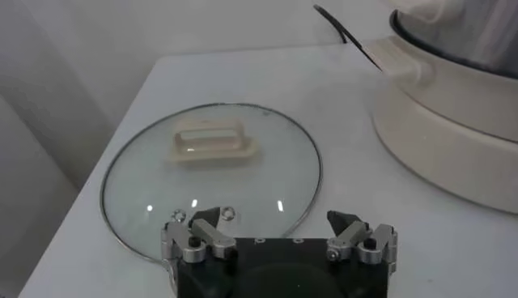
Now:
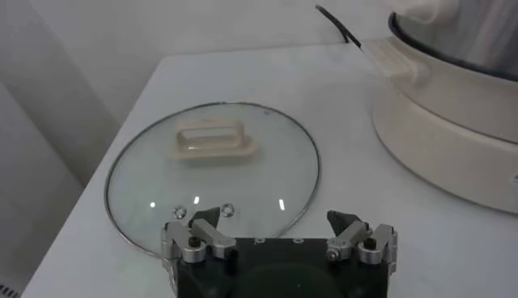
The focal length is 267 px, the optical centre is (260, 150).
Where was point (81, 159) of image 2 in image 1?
[75, 161]
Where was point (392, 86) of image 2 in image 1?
[393, 86]
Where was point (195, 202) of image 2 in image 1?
[193, 206]
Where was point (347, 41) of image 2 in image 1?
[345, 42]
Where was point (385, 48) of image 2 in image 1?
[387, 47]
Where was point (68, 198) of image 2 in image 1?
[62, 202]
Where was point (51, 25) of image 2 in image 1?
[45, 25]
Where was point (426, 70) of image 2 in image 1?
[429, 70]
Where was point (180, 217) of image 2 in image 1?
[180, 221]
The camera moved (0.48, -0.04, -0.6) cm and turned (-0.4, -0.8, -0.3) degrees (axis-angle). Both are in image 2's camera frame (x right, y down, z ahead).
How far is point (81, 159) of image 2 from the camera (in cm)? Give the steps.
In image 1: (75, 161)
Lens distortion: small
Corrected for the turn = (75, 161) rotated by (0.4, 0.8, 0.3) degrees = (80, 158)
Disparity in x = 80 − 81 = -1 px, too small to triangulate
Depth by eye ≈ 80.9 cm
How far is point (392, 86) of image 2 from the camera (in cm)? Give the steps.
In image 1: (393, 86)
Lens distortion: small
Corrected for the turn = (393, 86) rotated by (0.4, 0.8, 0.3) degrees = (398, 84)
Disparity in x = 398 − 392 = 6 px, too small to triangulate
Depth by eye ≈ 31.8 cm
